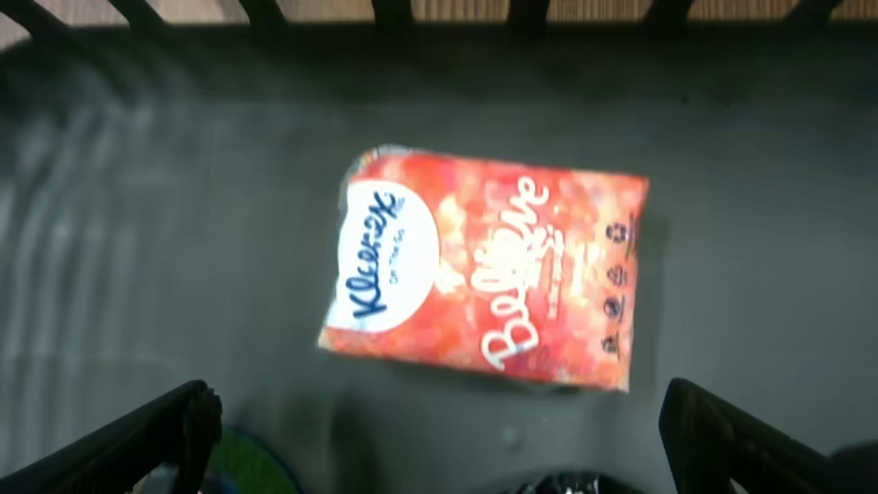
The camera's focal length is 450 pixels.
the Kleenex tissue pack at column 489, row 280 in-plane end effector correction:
12 millimetres to the right / 21 millimetres up
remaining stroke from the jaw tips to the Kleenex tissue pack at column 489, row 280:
17 millimetres
